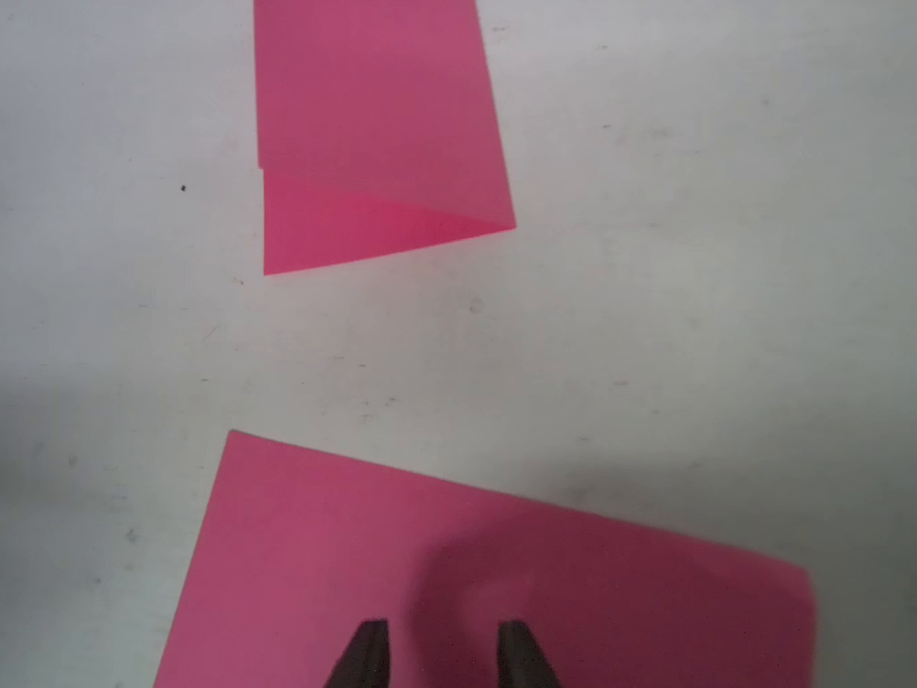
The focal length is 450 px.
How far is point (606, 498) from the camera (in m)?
0.110
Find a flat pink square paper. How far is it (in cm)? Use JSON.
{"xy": [294, 545], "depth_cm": 12.1}
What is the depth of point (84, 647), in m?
0.125
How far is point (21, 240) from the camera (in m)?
0.167
